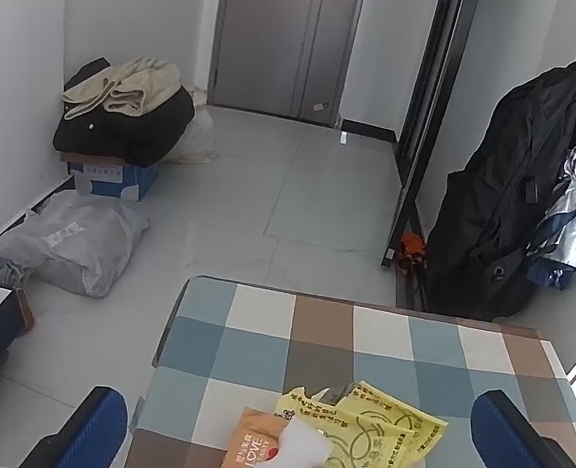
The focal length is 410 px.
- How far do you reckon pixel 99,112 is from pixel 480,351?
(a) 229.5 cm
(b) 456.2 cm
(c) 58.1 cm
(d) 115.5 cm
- (d)
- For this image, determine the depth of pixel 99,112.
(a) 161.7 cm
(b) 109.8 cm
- (b)
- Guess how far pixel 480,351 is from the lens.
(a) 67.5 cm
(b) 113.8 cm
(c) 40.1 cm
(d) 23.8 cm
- (c)
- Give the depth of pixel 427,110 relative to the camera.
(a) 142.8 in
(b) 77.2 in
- (b)
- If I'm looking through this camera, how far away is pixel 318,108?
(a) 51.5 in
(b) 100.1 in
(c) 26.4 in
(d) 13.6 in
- (b)
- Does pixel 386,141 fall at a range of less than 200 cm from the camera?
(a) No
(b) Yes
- (a)
